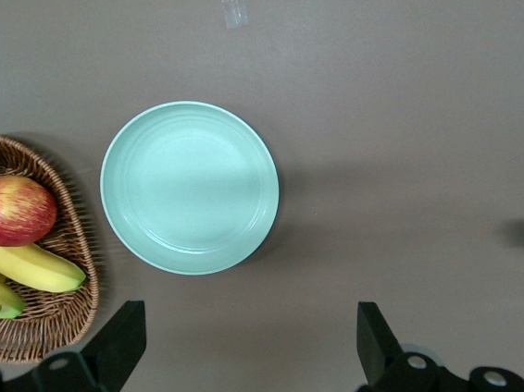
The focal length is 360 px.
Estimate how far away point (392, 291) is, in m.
0.445
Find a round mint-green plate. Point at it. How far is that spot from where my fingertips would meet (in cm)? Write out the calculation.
Where the fingertips would meet: pixel (252, 309), depth ≈ 16.4 cm
Round mint-green plate: pixel (189, 183), depth ≈ 41.5 cm
Forward = object depth − fingertip depth = 41.5 − 16.4 = 25.1 cm
Right of the fingertips ≈ -8.9 cm
Down from the fingertips ≈ -5.1 cm
Distance = √(forward² + right² + down²) = √(25.1² + (-8.9)² + (-5.1)²) = 27.1 cm
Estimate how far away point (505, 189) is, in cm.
41.9
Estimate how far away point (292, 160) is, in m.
0.414
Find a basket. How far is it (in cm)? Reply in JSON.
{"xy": [55, 320], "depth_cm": 44.0}
